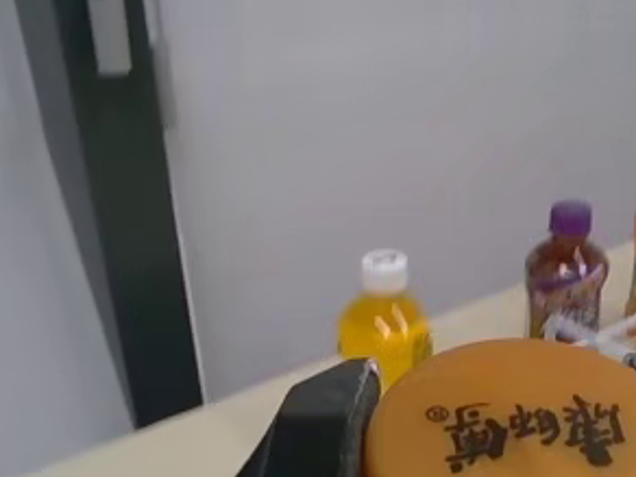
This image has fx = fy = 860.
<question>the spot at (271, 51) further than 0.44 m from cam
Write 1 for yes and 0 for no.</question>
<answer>1</answer>
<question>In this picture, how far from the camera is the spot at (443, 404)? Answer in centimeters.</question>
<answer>Somewhere near 7.8 cm.</answer>
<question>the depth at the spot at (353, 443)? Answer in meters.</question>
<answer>The camera is 0.074 m from the spot at (353, 443).</answer>
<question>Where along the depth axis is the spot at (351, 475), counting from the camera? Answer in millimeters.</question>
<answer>The camera is 70 mm from the spot at (351, 475).</answer>
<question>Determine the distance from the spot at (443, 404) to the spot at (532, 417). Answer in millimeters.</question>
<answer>It's about 8 mm.</answer>
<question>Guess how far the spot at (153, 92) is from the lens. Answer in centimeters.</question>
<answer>Looks like 71.9 cm.</answer>
